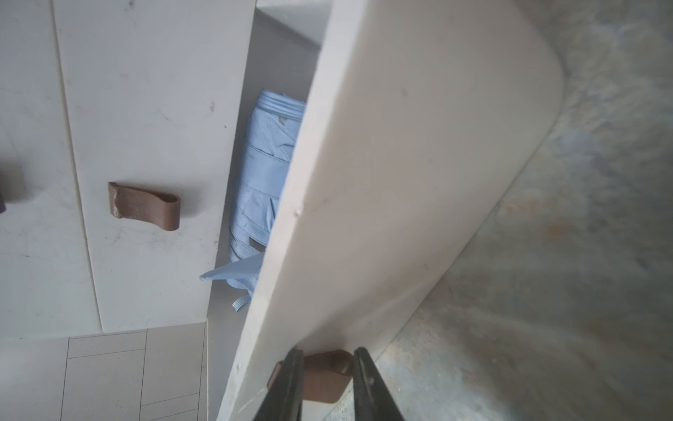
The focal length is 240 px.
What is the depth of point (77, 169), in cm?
12.8
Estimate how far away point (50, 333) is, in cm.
17.4
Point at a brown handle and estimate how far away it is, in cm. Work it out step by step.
Location: (134, 204)
Endpoints: (140, 220), (146, 190)
Size in pixels = sqrt((146 - 140)**2 + (220 - 190)**2) = 31 px
True size ~ 1.9 cm
Depth = focal length * true size / size in pixels = 240 * 1.9 / 31 = 14.7 cm
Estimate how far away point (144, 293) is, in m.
0.186
